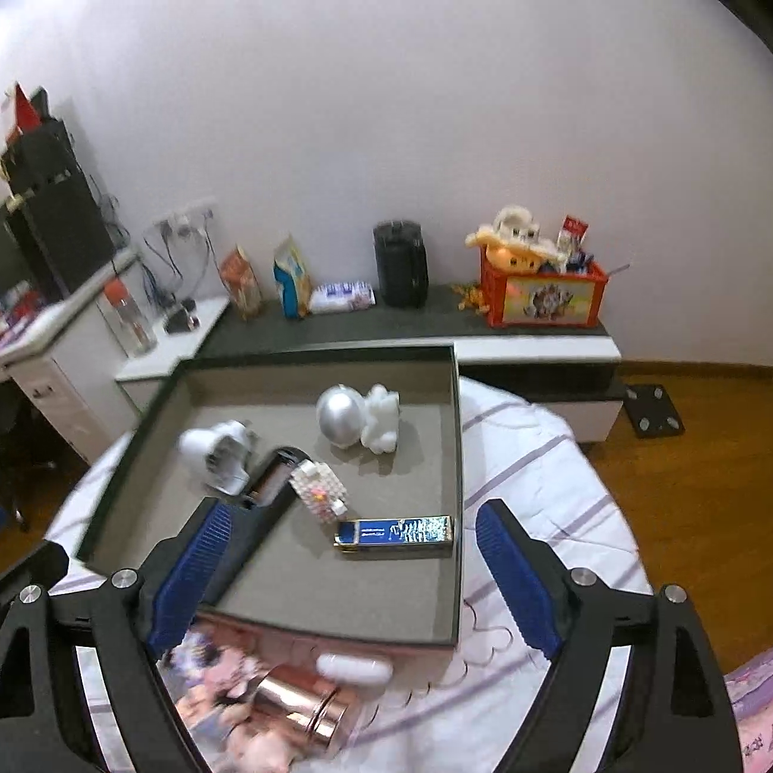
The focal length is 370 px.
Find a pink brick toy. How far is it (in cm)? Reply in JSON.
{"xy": [319, 491], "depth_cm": 23.1}
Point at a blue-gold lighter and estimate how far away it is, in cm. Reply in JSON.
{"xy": [396, 531], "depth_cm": 23.5}
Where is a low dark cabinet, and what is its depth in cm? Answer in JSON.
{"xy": [417, 330], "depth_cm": 92.6}
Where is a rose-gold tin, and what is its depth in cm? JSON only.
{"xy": [301, 705], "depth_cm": 14.9}
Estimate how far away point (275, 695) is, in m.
0.154
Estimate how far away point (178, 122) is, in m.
0.741
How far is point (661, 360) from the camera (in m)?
1.115
